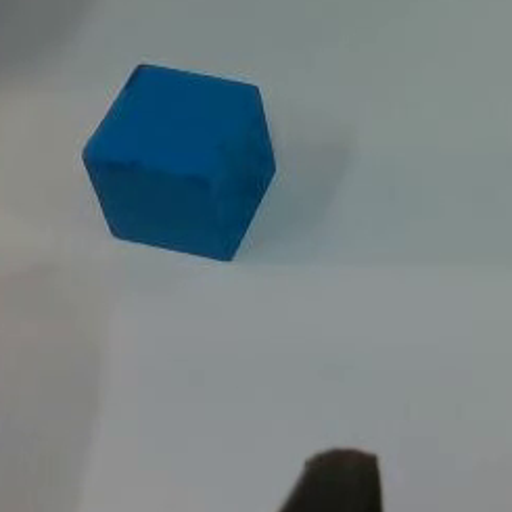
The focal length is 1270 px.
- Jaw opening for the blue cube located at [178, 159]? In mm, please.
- 72 millimetres
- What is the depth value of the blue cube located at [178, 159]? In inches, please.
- 17.7 inches
